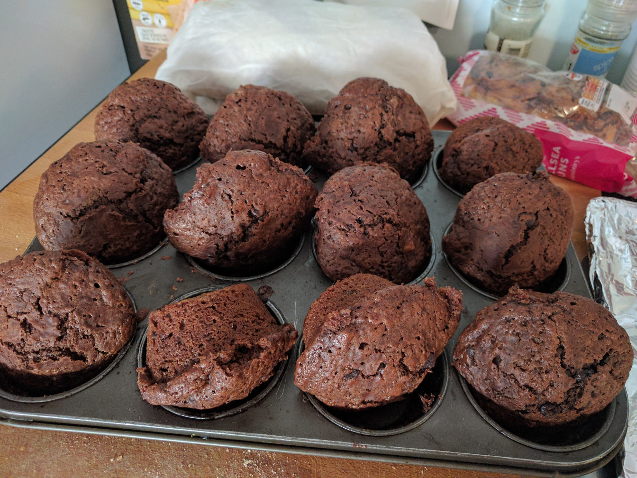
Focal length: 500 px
Prompt: Find the depth of the chocolate muffin at column 544, row 358. (in cm)
Response: Depth: 22.2 cm.

Prompt: camera to pixel column 355, row 93 longer than camera to pixel column 194, row 214? Reply YES or NO.
Response: YES

Prompt: How far does the muffin tin cup at column 548, row 436 lie from the point of view of this shot? (in cm)
Response: Looks like 24.0 cm.

Prompt: Where along the depth axis is pixel column 633, row 386, counting from the camera? (in cm)
Response: It's roughly 27.2 cm from the lens.

Prompt: How far is the chocolate muffin at column 544, row 358 located from the muffin tin cup at column 548, row 436? (in cm)
Response: About 4.7 cm, straight-line.

Prompt: I want to know how far pixel column 272, row 393 is from the camera. (in cm)
Response: Approximately 24.9 cm.

